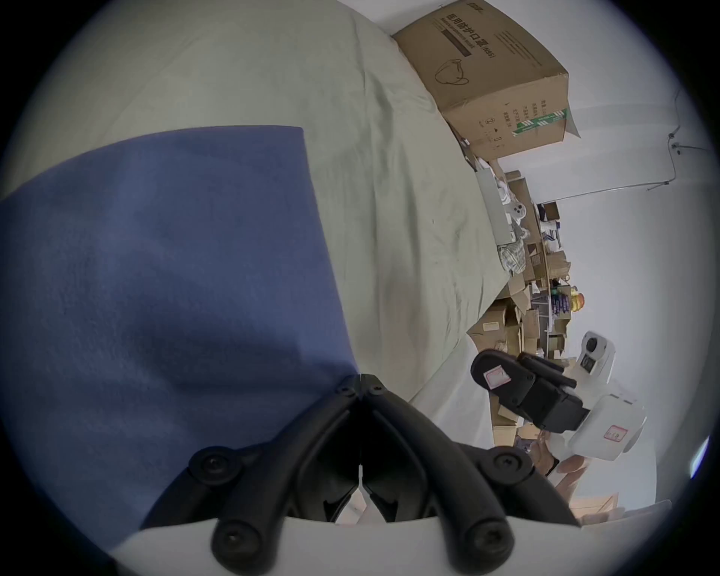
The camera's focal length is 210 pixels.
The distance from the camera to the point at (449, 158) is forty centimetres.
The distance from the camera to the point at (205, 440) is seven centimetres.
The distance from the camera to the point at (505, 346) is one hundred eight centimetres.
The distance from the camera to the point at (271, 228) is eleven centimetres.
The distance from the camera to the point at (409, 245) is twenty-two centimetres.
